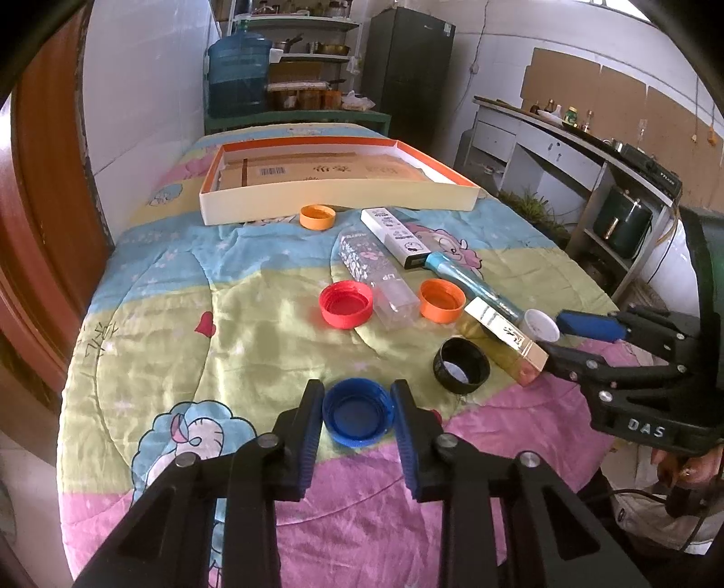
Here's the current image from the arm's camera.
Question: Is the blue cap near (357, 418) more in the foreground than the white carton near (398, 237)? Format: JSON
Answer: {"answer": true}

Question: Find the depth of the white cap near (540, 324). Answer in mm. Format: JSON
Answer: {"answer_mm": 167}

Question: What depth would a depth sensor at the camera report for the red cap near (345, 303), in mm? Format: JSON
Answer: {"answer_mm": 162}

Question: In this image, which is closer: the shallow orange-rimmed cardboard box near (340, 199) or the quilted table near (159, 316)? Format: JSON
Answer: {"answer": "quilted table"}

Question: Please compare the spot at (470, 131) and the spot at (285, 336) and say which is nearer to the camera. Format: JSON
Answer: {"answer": "spot at (285, 336)"}

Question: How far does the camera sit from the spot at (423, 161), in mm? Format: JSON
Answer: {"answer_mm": 368}

